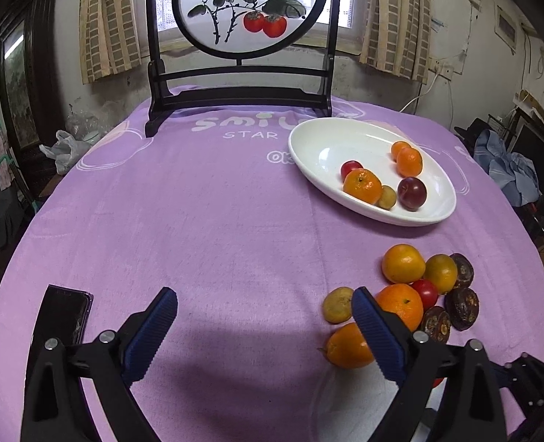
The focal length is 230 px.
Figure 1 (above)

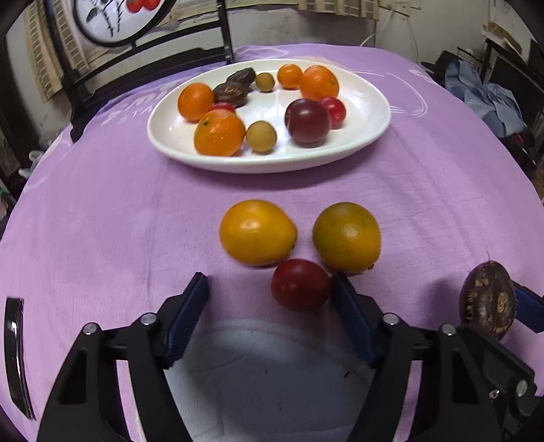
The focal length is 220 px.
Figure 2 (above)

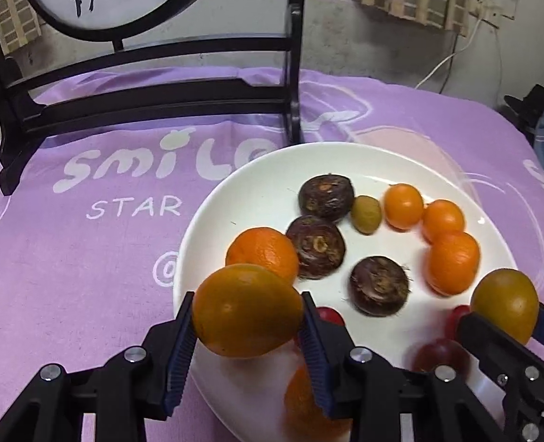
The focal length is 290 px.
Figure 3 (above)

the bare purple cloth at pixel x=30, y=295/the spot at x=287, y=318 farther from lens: The bare purple cloth at pixel x=30, y=295
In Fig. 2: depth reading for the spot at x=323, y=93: 7.6 inches
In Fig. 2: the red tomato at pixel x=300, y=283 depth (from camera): 4.0 inches
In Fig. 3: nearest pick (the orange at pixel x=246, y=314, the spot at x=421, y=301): The orange at pixel x=246, y=314
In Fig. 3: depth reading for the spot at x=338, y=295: 7.4 inches
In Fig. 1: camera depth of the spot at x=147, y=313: 3.2 inches
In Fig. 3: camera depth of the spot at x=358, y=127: 12.1 inches
